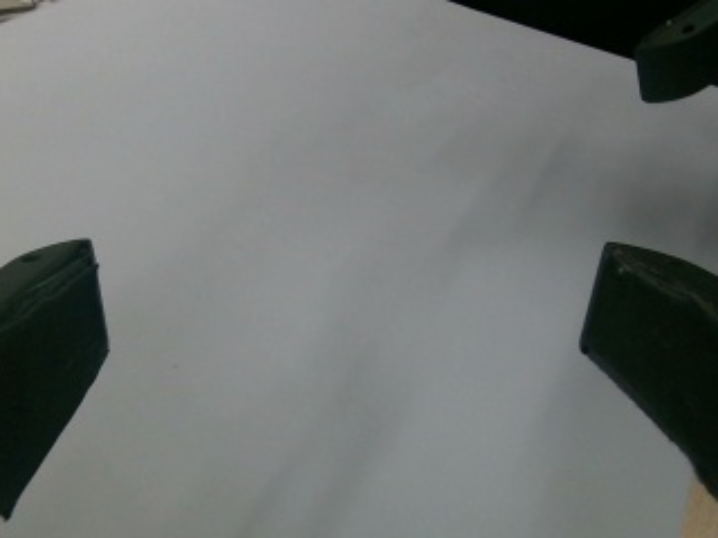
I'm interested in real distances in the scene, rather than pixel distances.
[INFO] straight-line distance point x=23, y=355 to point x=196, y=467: 12.2 cm
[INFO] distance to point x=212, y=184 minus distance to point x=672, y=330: 18.8 cm
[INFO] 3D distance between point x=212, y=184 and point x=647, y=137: 26.6 cm
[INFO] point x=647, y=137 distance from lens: 31.7 cm
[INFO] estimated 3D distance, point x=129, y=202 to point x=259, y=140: 8.4 cm
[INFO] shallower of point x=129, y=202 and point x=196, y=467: Point x=196, y=467
